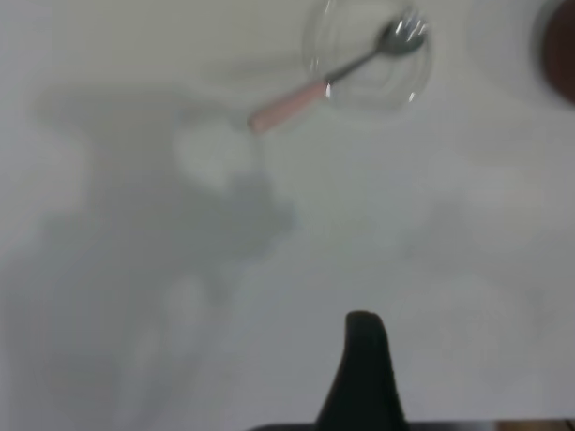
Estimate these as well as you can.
How far into the scene is the surface at (300,386), counting from the camera? Round it. -> 42 centimetres.
Say the depth of the surface at (310,363). Round it. -> 42 centimetres.
I'd like the distance from the camera to the surface at (411,220). Round it. -> 42 centimetres.
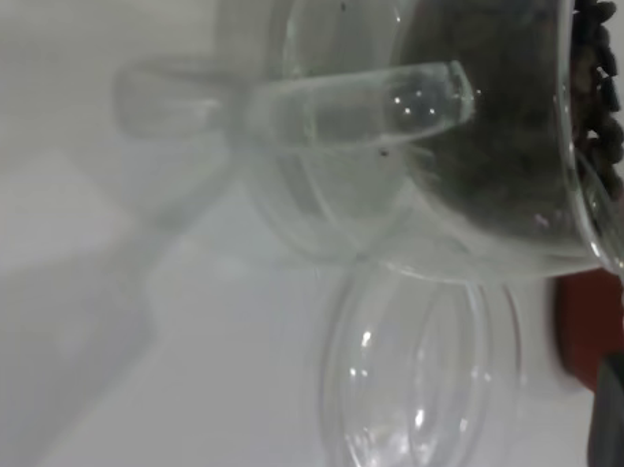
How far into the scene is the surface at (209,17), counting from the camera? Round it. -> 20 centimetres.
Say the depth of the surface at (44,357). Round it. -> 17 centimetres.
I'd like the distance from the camera to the surface at (56,335). Round it. -> 17 centimetres.
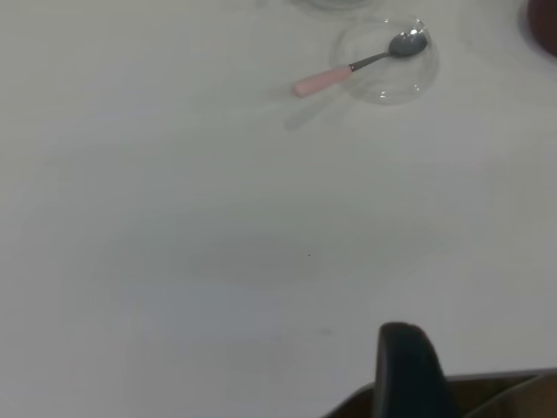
How far into the scene is the surface at (382,96), counting from the camera? Round it. -> 56 centimetres.
Say the depth of the surface at (140,385). Round it. -> 46 centimetres.
I'd like the distance from the camera to the surface at (239,135). Round it. -> 54 centimetres.
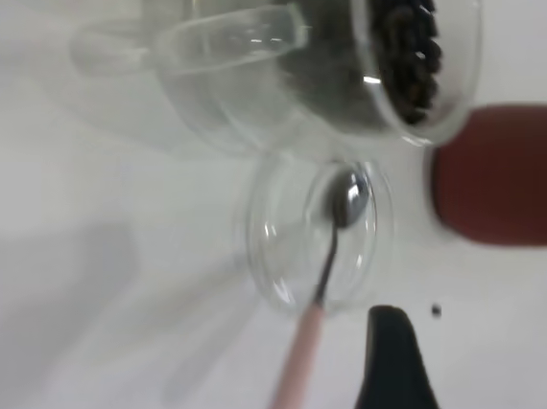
How far into the scene is the surface at (412,79), counting from the camera? Round it. -> 22 centimetres.
Say the depth of the surface at (36,337). Round it. -> 19 centimetres.
I'd like the distance from the camera to the surface at (45,295). Round it. -> 19 centimetres.
